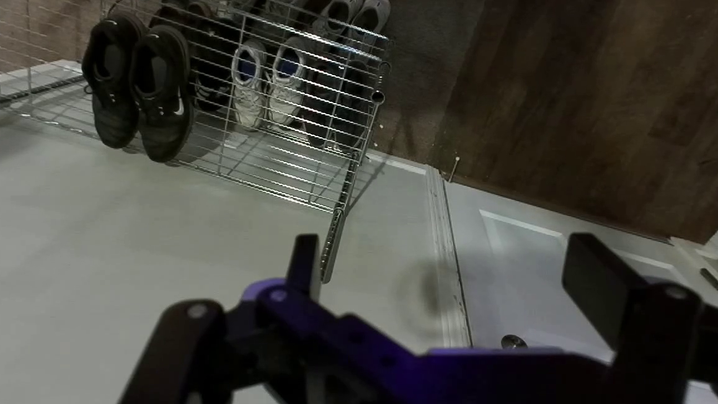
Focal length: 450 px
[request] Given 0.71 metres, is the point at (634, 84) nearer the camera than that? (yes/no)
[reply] No
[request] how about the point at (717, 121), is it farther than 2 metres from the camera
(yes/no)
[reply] No
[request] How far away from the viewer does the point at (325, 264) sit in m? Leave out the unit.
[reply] 1.01
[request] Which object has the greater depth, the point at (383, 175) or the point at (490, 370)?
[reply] point at (383, 175)
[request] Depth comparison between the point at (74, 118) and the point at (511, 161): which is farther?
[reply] point at (511, 161)
